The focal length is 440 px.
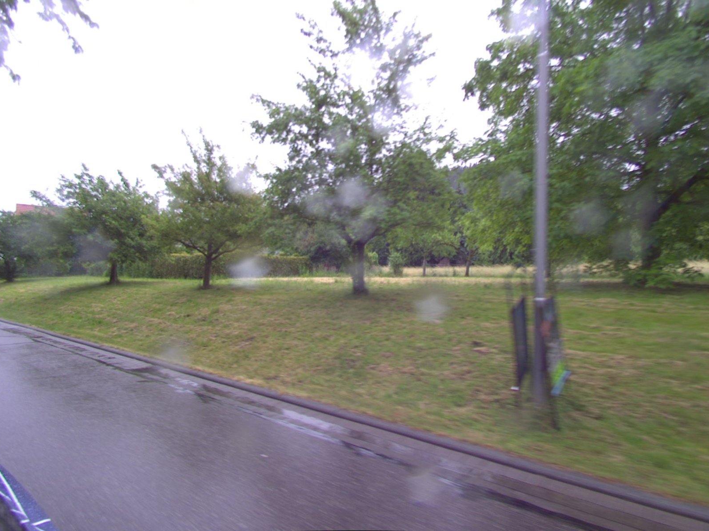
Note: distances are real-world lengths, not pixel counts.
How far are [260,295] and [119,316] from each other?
4.30m

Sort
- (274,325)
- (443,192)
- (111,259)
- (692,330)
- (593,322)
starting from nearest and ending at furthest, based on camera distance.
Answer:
(692,330)
(593,322)
(274,325)
(443,192)
(111,259)

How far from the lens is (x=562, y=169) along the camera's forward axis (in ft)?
36.2

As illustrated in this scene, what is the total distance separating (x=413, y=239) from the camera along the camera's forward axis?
42.2ft

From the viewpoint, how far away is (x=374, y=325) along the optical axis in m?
8.18

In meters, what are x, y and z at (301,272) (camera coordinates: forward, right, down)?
(29.19, -3.44, 0.46)

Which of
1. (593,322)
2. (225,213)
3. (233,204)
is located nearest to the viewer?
(593,322)

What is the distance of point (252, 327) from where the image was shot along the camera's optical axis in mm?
9312

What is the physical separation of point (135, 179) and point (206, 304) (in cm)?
1361

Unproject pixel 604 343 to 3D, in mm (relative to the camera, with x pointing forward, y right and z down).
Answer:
(5931, 3363, 1019)

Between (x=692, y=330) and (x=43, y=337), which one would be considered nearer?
(x=692, y=330)

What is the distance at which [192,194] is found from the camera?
14.6 meters

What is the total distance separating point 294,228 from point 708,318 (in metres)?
9.25

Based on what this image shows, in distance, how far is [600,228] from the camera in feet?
38.2

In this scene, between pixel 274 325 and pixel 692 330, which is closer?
pixel 692 330

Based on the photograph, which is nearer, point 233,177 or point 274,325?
point 274,325

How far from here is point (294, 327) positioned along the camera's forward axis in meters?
8.90

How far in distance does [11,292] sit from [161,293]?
14.9 meters

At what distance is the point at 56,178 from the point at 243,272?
10.3 meters

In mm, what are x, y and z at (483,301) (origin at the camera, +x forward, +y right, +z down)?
(9053, 2638, 717)

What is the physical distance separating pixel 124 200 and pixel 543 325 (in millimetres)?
18907

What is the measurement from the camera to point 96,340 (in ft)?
34.2

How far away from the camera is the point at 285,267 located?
93.0 ft
